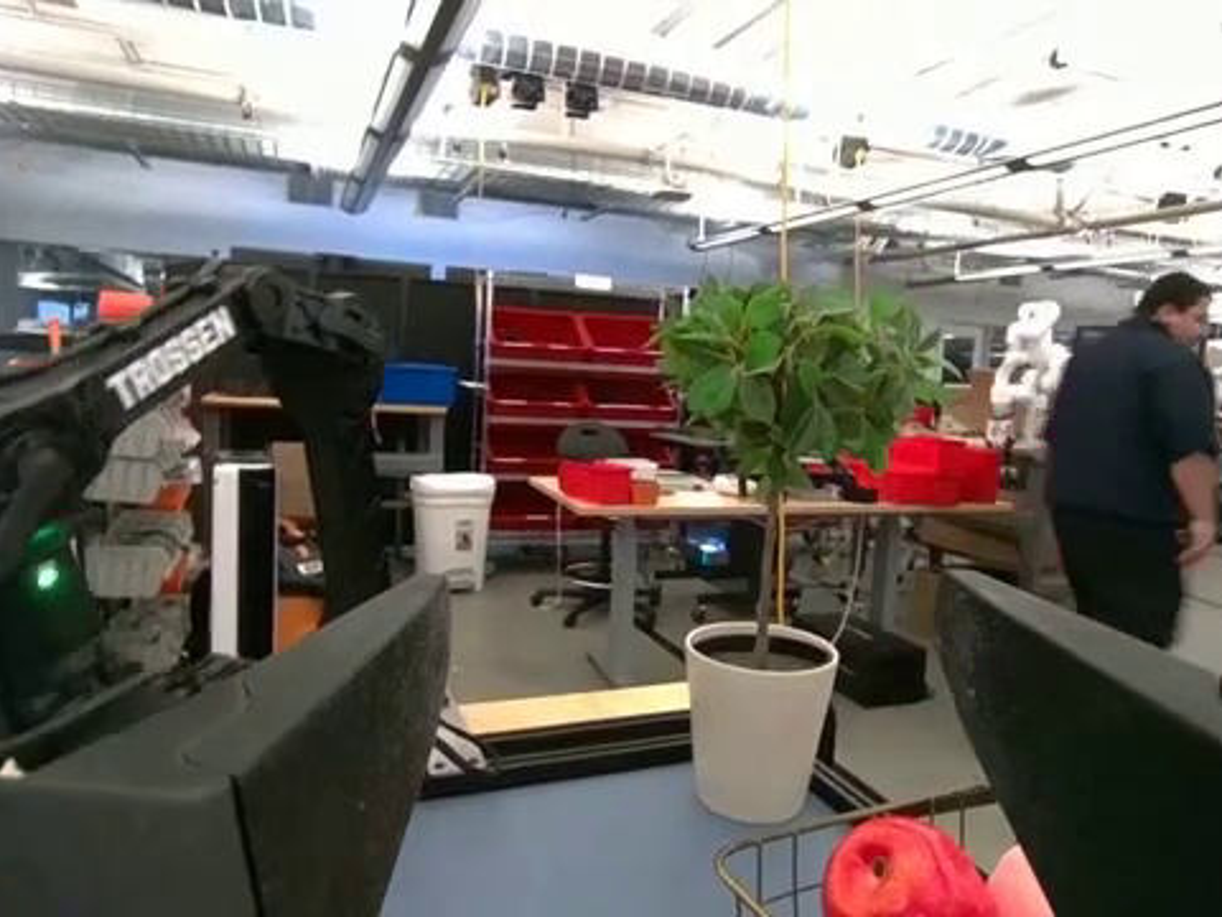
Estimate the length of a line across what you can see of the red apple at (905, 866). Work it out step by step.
Actual size: about 7.0 cm
Opposite edges: (828, 866), (973, 866)
Size in the image = 973 - 828 = 145 px
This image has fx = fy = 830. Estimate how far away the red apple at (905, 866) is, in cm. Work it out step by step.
Depth = focal length * actual size / size in the image = 830 * 7.0 / 145 = 40.1 cm
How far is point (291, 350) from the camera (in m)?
0.569
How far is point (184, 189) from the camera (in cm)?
488.5
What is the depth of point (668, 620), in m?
3.575
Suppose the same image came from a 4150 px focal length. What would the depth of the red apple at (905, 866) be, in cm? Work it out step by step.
Depth = focal length * actual size / size in the image = 4150 * 7.0 / 145 = 200.3 cm
